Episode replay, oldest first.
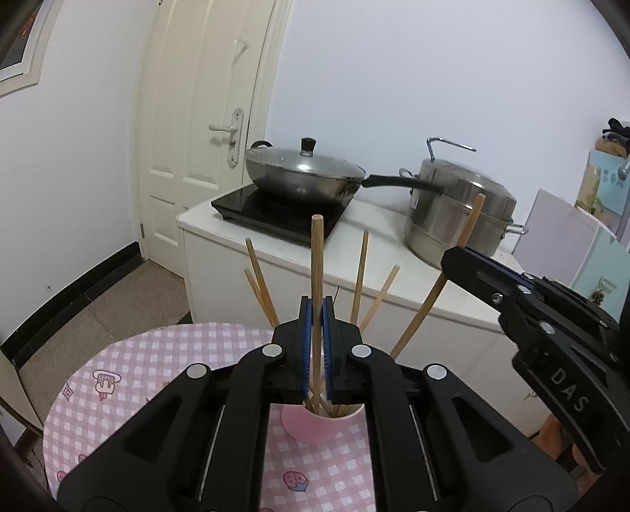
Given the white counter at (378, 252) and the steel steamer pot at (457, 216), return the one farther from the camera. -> white counter
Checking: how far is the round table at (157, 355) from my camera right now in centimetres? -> 27.8
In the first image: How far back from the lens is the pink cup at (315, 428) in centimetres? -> 18.7
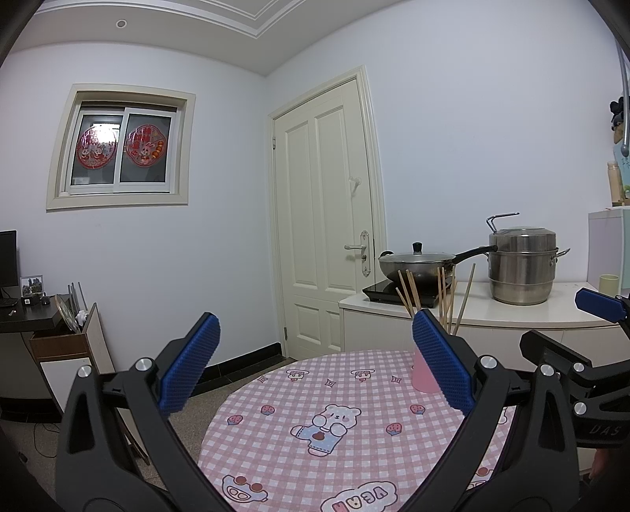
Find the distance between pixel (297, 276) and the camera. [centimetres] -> 175.3
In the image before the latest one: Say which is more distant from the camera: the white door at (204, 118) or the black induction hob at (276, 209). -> white door
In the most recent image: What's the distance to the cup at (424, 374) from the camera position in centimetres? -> 38.3
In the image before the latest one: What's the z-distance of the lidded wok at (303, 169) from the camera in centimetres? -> 49.4
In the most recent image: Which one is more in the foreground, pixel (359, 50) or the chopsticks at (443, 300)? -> chopsticks at (443, 300)
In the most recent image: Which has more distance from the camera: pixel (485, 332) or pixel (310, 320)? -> pixel (310, 320)
